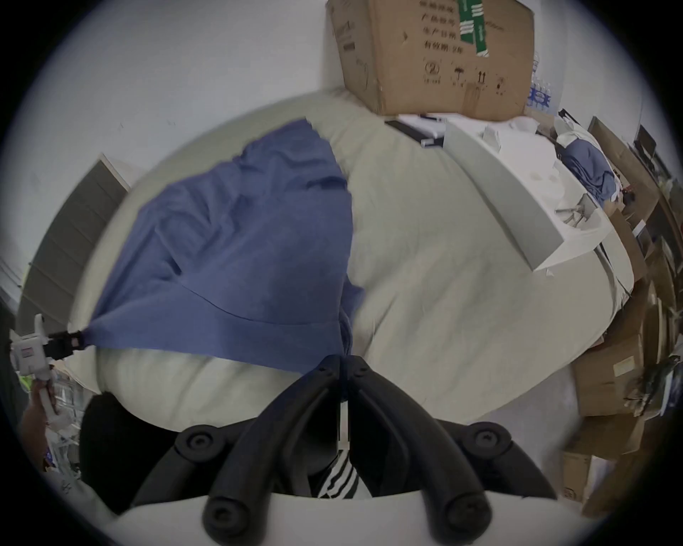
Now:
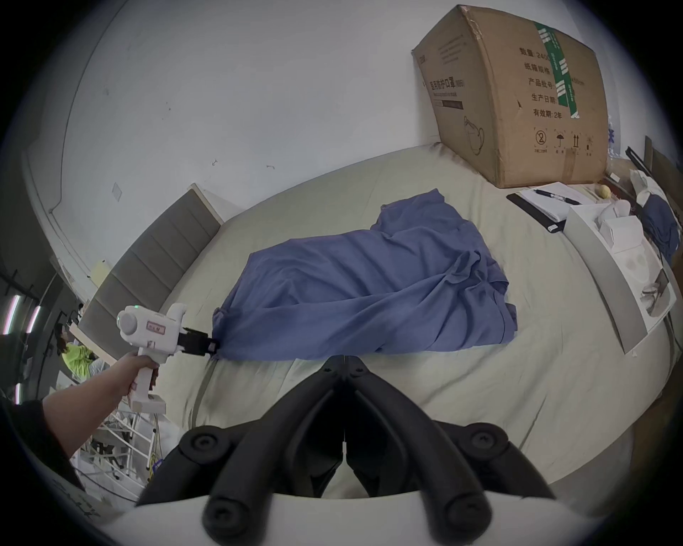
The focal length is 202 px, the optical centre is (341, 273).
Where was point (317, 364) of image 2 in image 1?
[165, 288]
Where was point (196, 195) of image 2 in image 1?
[104, 165]
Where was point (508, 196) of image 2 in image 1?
[387, 122]
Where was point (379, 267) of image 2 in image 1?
[227, 191]
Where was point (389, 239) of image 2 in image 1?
[244, 164]
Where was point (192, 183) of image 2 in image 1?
[100, 152]
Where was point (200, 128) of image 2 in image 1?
out of view
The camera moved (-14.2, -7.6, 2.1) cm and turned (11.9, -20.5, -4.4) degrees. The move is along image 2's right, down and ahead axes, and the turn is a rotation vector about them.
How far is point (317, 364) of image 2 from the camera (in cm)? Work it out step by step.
Match in image 1: (165, 288)
Lens distortion: too large to triangulate
Depth ≈ 28.9 cm
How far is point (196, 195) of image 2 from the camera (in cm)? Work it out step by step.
Match in image 1: (104, 165)
Lens distortion: too large to triangulate
Depth ≈ 110.4 cm
